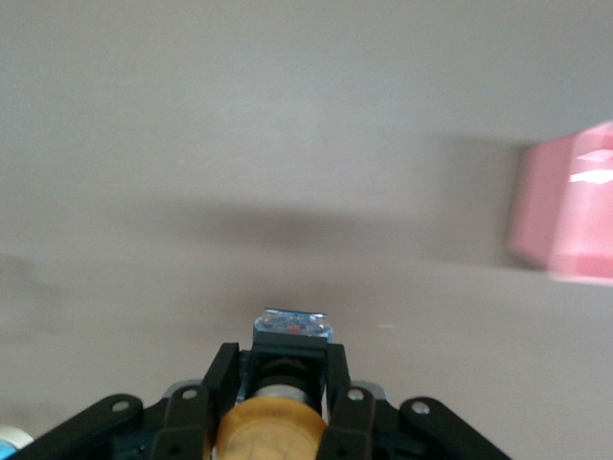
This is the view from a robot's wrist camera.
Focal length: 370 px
Estimate how far from the lens the yellow button near (x=267, y=425) is.
A. 0.115 meters
B. 0.163 meters
-> A.
which is nearer, the point at (x=108, y=38) or the point at (x=149, y=402)
A. the point at (x=108, y=38)
B. the point at (x=149, y=402)
-> A.
Quick one: depth of the point at (x=320, y=104)?
A. 0.492 meters
B. 0.781 meters
C. 1.240 meters
D. 0.310 meters
-> D.
Camera-to-point at (x=449, y=94) range?
A. 1.497 meters
B. 3.273 meters
C. 0.313 meters
D. 0.685 meters
-> C.
Between the point at (x=149, y=402) and the yellow button near (x=267, y=425), what's the distance?
A. 0.036 meters
B. 0.071 meters
C. 0.286 meters
D. 0.143 meters
-> C.
Say the depth of the point at (x=198, y=179).
A. 0.315 meters
B. 0.496 meters
C. 0.200 meters
D. 0.781 meters
-> A.
